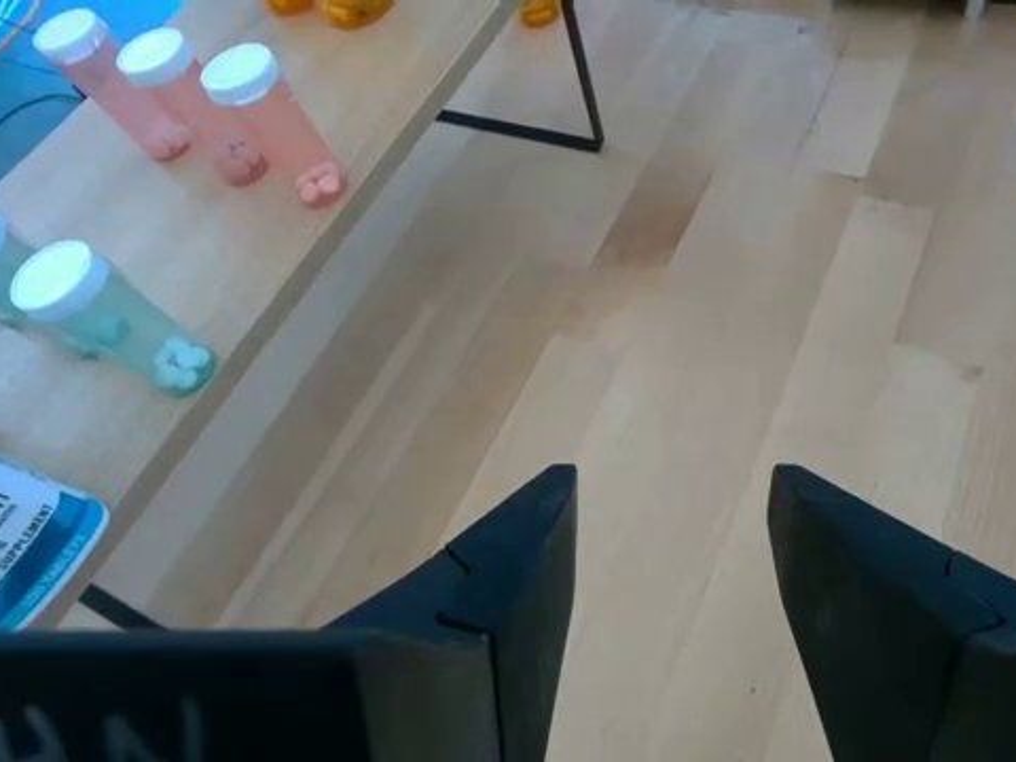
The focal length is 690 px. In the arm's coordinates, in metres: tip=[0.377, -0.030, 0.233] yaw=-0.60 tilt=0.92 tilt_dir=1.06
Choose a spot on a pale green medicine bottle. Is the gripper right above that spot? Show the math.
Pale green medicine bottle: pixel (75, 295)
Going straight down, the gripper lands at: (695, 707)
Error right in the image ≈ -0.179 m
Error up in the image ≈ 0.091 m
Image right, in the arm's axes = (cos(yaw), sin(yaw)) = (cos(-0.60), sin(-0.60)) = (0.825, -0.565)
Image up, in the arm's axes = (-sin(yaw), cos(yaw)) = (0.565, 0.825)
Move = error right × image right + error up × image up = -0.179 × (0.825, -0.565) + 0.091 × (0.565, 0.825) = (-0.096, 0.176) m
Goal = tip + move = (0.377, -0.030) + (-0.096, 0.176) = (0.281, 0.146) m
Distance to move = √((-0.096)² + 0.176²) = 0.200 m
Lined up (within 0.02 m)? 0.200 ≥ 0.02, so no
